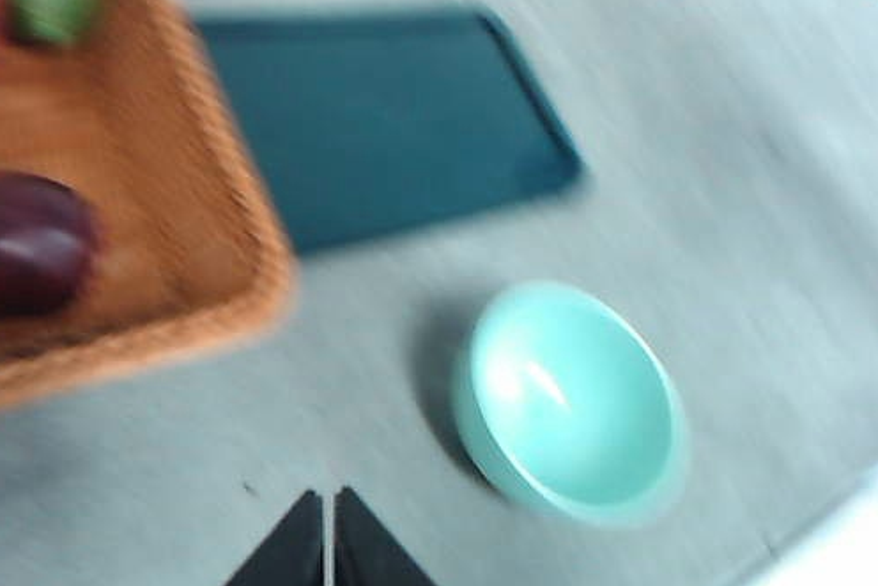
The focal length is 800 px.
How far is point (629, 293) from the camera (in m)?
0.52
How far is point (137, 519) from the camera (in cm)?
34.2
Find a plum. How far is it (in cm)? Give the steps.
Pixel: (18, 241)
Endpoints: (16, 173), (22, 315)
Size in pixels = sqrt((22 - 16)^2 + (315 - 173)^2) = 142 px
True size ≈ 5.5 cm
Distance from the camera = focal length * true size / size in pixels = 800 * 5.5 / 142 = 31.0 cm
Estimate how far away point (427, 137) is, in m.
0.51
